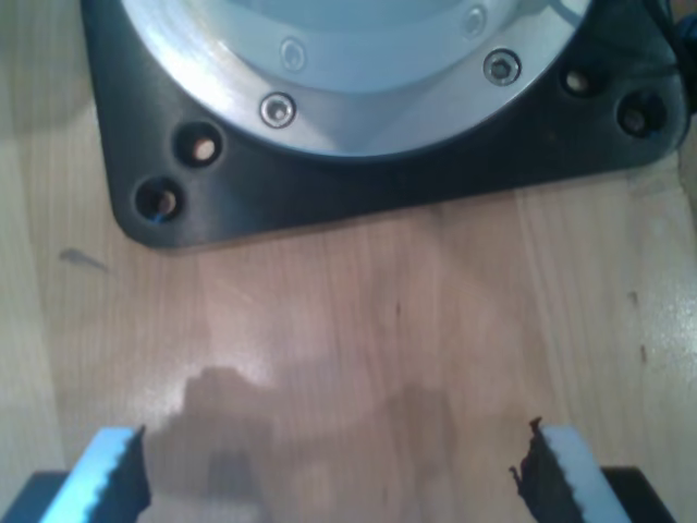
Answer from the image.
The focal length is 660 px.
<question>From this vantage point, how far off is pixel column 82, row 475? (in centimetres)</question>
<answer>11.0 cm.</answer>
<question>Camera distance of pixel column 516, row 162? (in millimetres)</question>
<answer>171 mm.</answer>
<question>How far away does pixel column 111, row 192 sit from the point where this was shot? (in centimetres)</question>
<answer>Roughly 17.1 cm.</answer>
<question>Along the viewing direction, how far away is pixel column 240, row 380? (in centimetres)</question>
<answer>Roughly 17.4 cm.</answer>
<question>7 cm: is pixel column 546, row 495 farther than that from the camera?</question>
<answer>yes</answer>
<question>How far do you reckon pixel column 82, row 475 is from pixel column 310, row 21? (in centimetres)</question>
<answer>Straight line: 8.2 cm.</answer>
